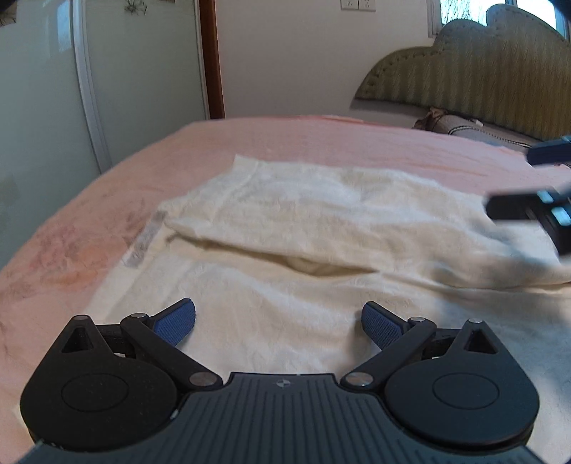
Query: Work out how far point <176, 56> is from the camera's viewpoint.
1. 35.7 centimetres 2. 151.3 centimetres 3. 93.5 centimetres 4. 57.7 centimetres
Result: 3
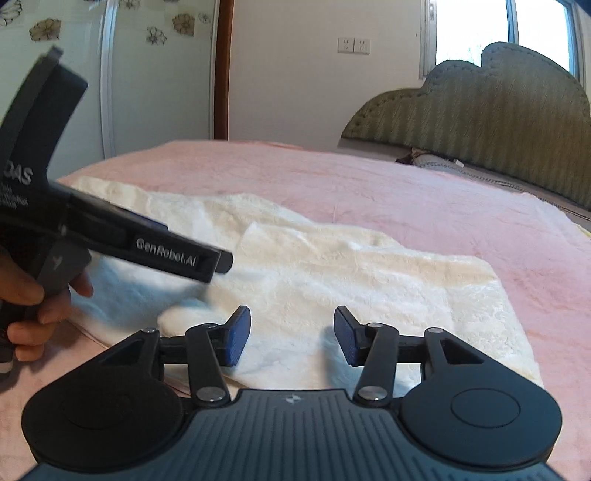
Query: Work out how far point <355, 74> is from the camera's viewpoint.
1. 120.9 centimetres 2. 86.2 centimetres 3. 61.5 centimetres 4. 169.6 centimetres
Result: 1
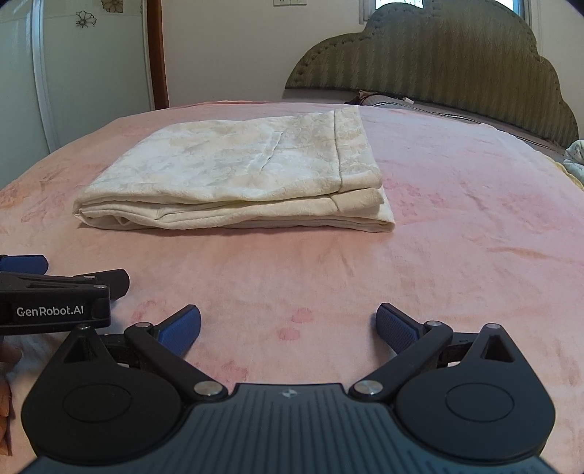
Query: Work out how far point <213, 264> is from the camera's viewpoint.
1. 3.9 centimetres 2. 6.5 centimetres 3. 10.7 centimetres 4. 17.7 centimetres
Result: 4
